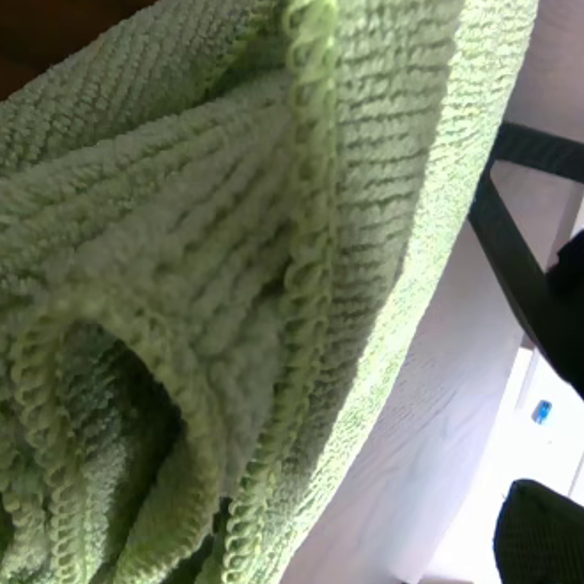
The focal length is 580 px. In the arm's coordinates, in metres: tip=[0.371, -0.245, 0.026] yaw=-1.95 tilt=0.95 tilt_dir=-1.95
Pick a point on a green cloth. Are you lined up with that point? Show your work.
Green cloth: pixel (138, 284)
Spot straight below the gripper: (65, 423)
Gap right in the picture ≈ -0.024 m (measured parallel to the ground, though from here the point appears right of the landing spot)
Gap up in the picture ≈ 0.051 m
Picture right, in the arm's axes = (cos(yaw), sin(yaw)) = (cos(-1.95), sin(-1.95)) = (-0.370, -0.929)
Picture up, in the arm's axes = (-sin(yaw), cos(yaw)) = (0.929, -0.370)
Move = gap right * picture right + gap up * picture up = -0.024 * (-0.370, -0.929) + 0.051 * (0.929, -0.370) = (0.056, 0.003) m
Goal = tip + move = (0.371, -0.245) + (0.056, 0.003) = (0.427, -0.242) m
Length of the move = sqrt(0.056^2 + 0.003^2) = 0.056 m
Lined up (within 0.02 m)? 0.056 >= 0.02, so no
